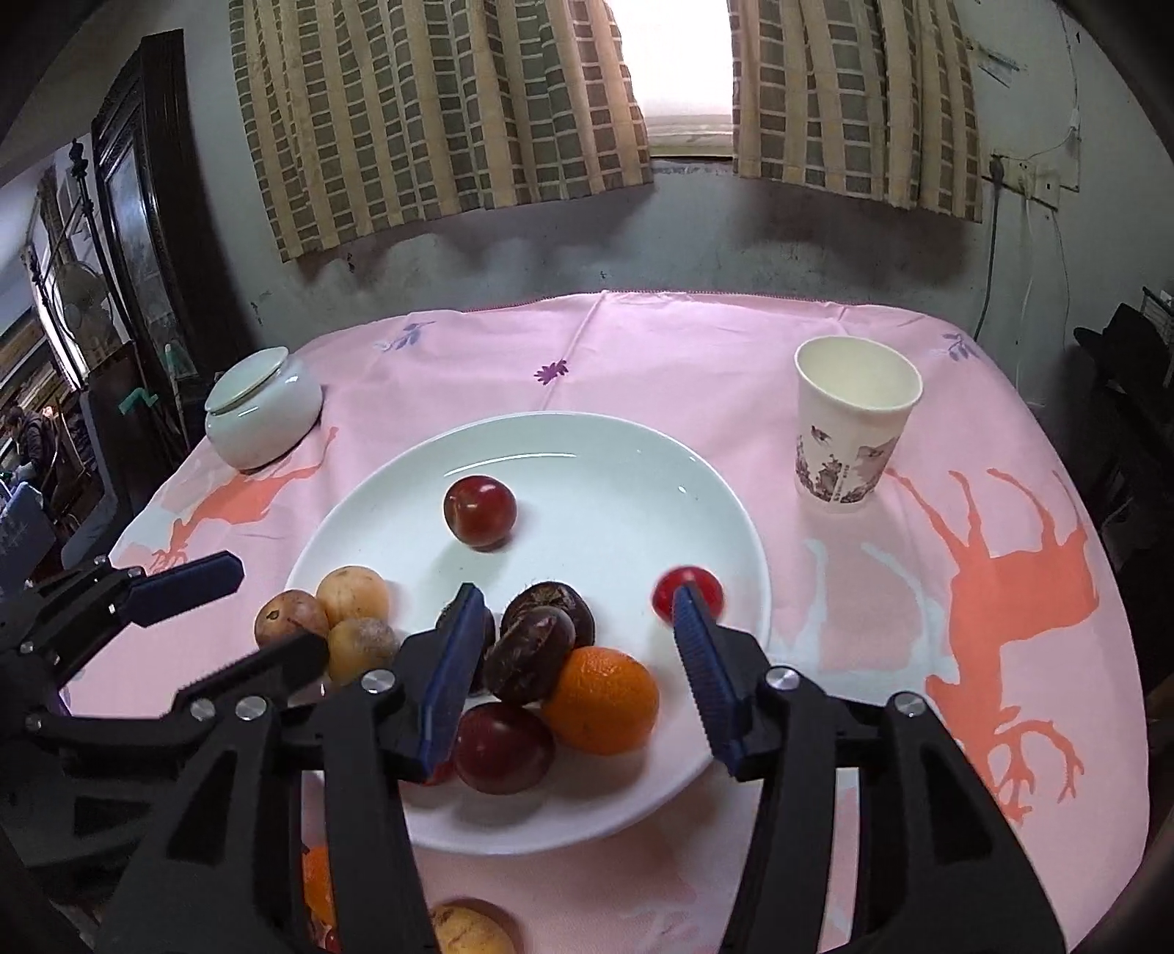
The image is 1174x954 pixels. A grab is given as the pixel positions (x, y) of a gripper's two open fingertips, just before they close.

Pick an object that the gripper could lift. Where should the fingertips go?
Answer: [[440, 522], [538, 531]]

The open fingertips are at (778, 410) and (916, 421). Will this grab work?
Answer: Yes

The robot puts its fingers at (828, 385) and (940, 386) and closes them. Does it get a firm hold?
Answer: No

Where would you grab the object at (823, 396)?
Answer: [[776, 388], [922, 437]]

